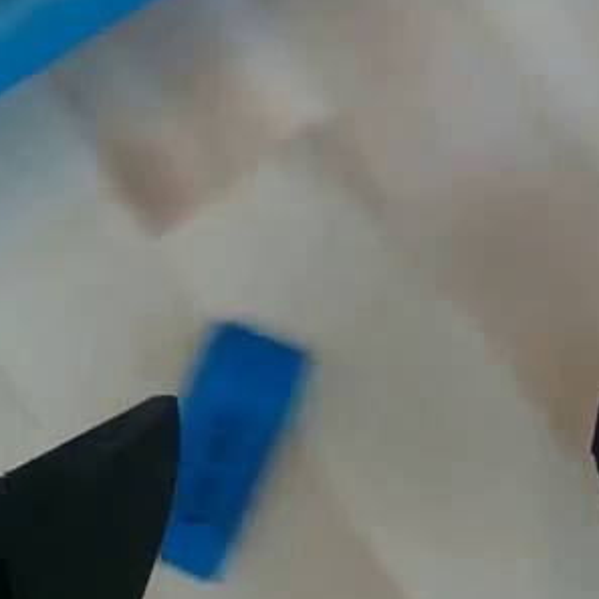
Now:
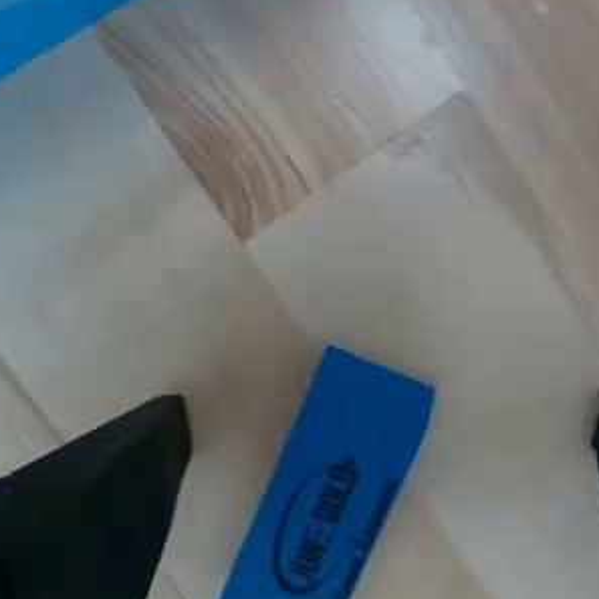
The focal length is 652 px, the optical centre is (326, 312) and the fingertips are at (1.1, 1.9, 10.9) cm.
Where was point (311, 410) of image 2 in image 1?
[212, 368]
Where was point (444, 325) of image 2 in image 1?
[312, 305]
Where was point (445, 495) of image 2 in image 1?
[321, 445]
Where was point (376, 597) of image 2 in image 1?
[263, 528]
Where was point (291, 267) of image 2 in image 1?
[192, 259]
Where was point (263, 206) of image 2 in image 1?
[172, 213]
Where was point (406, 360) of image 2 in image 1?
[284, 332]
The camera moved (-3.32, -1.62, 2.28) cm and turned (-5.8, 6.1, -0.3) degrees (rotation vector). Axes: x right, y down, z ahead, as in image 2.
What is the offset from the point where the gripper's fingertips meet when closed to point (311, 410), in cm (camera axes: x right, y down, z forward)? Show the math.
Match in image 1: (212, 368)
Lens distortion: small
Without the rotation = (212, 368) rotated by (5.8, -6.1, 0.3) degrees = (139, 302)
Disparity in x = 139 - 311 = -172 px
Pixels from centre = 139 - 326 = -187 px
Depth = (focal length * move right - pixels from centre * move ahead) / disparity = (652 * (-3.32) - (-187) * 2.28) / (-172) = (-2164.64 - (-426.36)) / (-172) = -1738.28 / (-172) = 10.1 cm
Right of the camera = (x - centre x) * depth / focal length = (311 - 326) * 10.1 / 652 = -0.2 cm
Down from the camera = (y - centre y) * depth / focal length = (410 - 312) * 10.1 / 652 = 1.5 cm
Offset = (right, down, depth) - fingertips = (-0.2, 1.5, 10.1) - (1.1, 1.9, 10.9) = (-1.3, -0.4, -0.8) cm
Between the fingers? yes
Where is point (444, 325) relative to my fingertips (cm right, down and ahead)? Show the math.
Match in image 1: (312, 305)
Lens distortion: small
Without the rotation = (312, 305) rotated by (5.8, -6.1, 0.3) degrees = (242, 238)
Disparity in x = 242 - 444 = -202 px
Pixels from centre = 242 - 326 = -84 px
Depth = (focal length * move right - pixels from centre * move ahead) / disparity = (652 * (-3.32) - (-84) * 2.28) / (-202) = (-2164.64 - (-191.52)) / (-202) = -1973.12 / (-202) = 9.8 cm
Right of the camera = (x - centre x) * depth / focal length = (444 - 326) * 9.8 / 652 = 1.8 cm
Down from the camera = (y - centre y) * depth / focal length = (325 - 312) * 9.8 / 652 = 0.2 cm
Offset = (right, down, depth) - fingertips = (1.8, 0.2, 9.8) - (1.1, 1.9, 10.9) = (0.7, -1.7, -1.1) cm
Between the fingers? no
